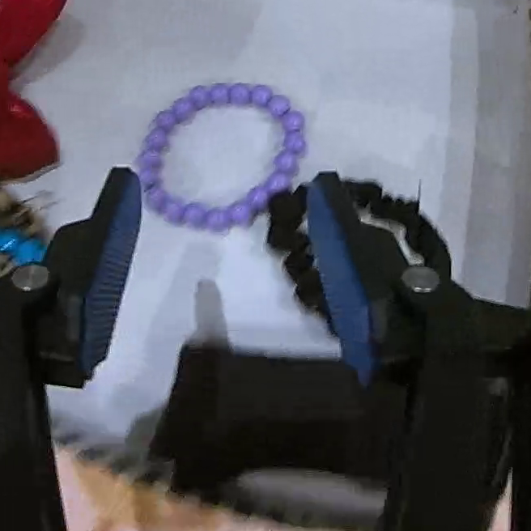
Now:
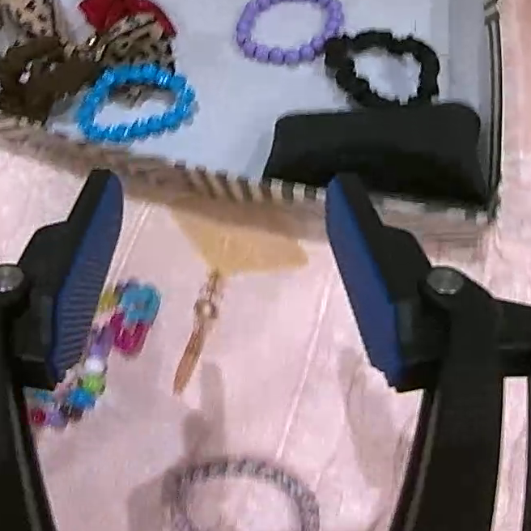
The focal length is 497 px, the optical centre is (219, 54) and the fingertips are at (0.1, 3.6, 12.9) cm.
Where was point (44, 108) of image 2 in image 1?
out of view
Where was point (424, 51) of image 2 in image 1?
[425, 232]
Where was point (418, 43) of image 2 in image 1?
[417, 215]
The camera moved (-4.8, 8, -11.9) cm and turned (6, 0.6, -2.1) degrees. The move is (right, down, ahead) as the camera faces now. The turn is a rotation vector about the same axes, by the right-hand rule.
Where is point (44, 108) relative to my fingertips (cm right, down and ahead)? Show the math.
Same point in image 1: out of view, so can't triangulate
Depth ≈ 28.7 cm
Right of the camera ≈ -10.6 cm
Down from the camera ≈ 3.2 cm
Offset = (right, down, depth) − fingertips = (-10.6, 3.2, 28.7) − (0.1, 3.6, 12.9) = (-10.7, -0.4, 15.8) cm
Between the fingers? no
